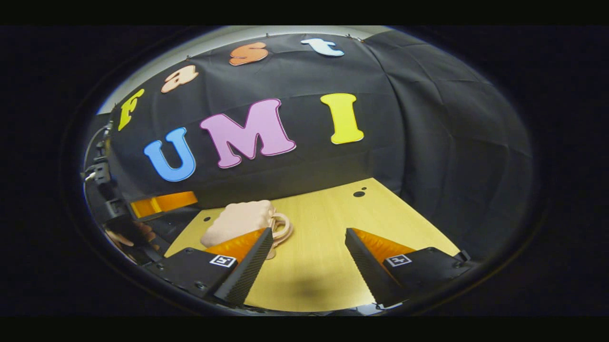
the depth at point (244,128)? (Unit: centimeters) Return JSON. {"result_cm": 50.3}
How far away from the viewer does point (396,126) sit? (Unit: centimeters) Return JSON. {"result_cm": 59.9}
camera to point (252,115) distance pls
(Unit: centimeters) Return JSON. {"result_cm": 48.2}
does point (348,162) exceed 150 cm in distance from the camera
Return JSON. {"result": false}
